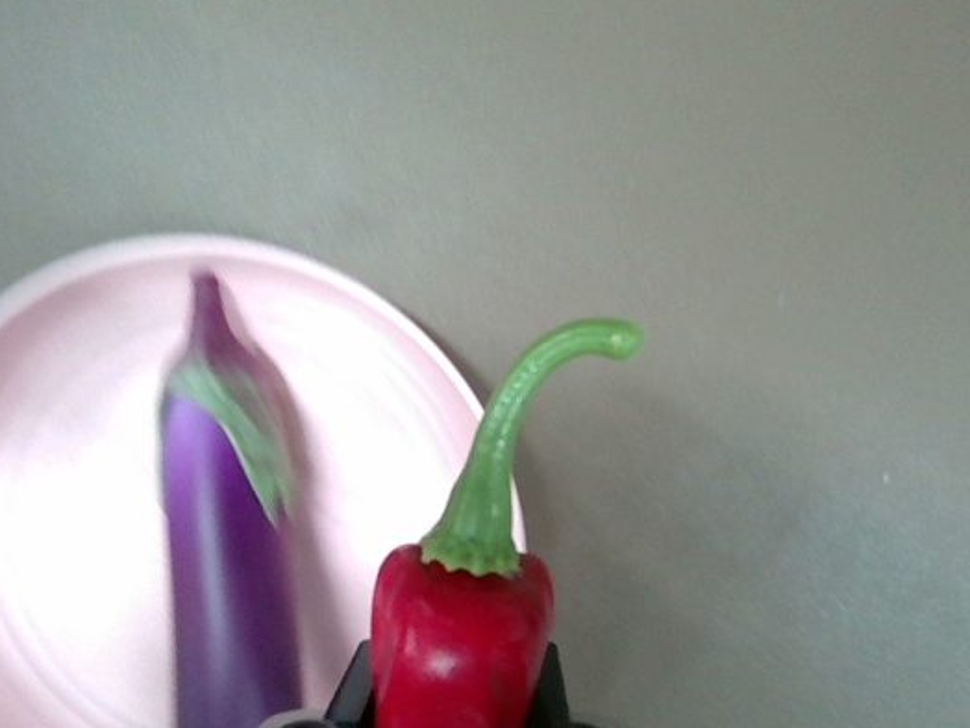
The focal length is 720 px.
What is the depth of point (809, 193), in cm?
24.0
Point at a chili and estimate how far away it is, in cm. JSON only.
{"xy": [461, 664], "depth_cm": 12.1}
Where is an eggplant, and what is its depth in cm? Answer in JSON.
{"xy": [228, 543], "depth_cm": 20.6}
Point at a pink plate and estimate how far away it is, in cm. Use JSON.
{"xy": [34, 543], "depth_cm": 24.4}
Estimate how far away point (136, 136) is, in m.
0.234
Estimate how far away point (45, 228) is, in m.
0.238
